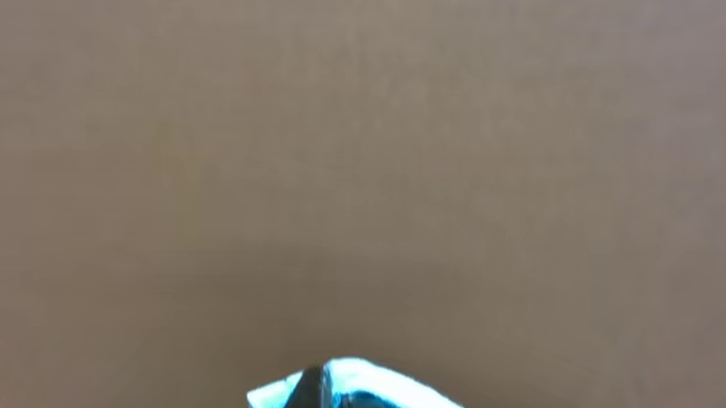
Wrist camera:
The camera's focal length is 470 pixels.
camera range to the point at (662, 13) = 0.263 metres
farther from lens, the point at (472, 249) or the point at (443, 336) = The point at (443, 336)
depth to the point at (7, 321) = 0.425 metres
